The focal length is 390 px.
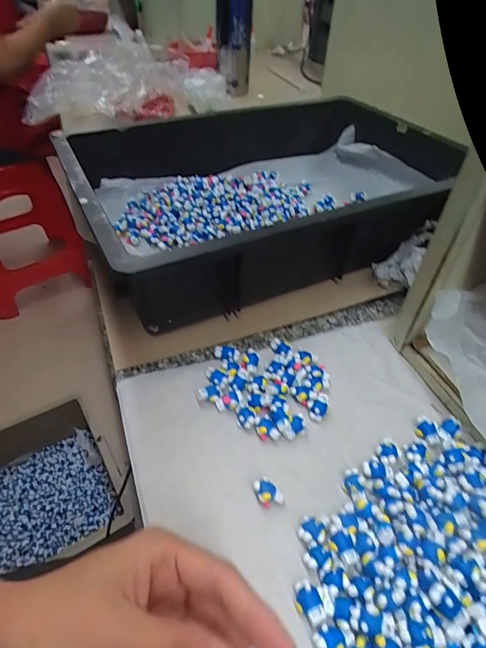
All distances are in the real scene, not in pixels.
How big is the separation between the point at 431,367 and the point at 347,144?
0.402 m

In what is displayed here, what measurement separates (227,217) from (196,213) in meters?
0.038

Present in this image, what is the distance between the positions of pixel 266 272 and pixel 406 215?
158 mm

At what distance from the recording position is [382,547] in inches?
9.65

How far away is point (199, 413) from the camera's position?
0.321 metres

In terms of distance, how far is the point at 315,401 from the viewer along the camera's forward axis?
0.321 meters

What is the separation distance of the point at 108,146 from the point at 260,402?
389 millimetres

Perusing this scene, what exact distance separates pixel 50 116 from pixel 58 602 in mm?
879

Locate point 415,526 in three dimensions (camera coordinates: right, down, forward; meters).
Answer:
(0.106, 0.124, 0.242)

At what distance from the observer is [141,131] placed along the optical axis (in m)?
0.498

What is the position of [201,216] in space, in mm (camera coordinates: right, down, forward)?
(-50, -131, 480)

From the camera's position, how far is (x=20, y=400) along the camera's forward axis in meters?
1.614

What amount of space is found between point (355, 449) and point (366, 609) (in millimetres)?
108

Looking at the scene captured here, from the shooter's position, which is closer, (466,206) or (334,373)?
(466,206)

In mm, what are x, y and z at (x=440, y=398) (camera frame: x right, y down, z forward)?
(168, 64, 337)

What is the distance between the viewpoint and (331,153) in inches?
24.34

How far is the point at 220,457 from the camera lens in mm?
301

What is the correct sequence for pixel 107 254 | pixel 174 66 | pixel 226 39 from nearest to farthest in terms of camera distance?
pixel 107 254
pixel 226 39
pixel 174 66

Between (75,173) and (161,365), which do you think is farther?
(75,173)

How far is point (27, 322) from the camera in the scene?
1468 millimetres

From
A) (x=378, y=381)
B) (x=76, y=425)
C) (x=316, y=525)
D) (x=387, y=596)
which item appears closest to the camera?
(x=387, y=596)

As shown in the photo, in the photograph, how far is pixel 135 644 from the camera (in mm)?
158

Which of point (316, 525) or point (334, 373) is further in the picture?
point (334, 373)
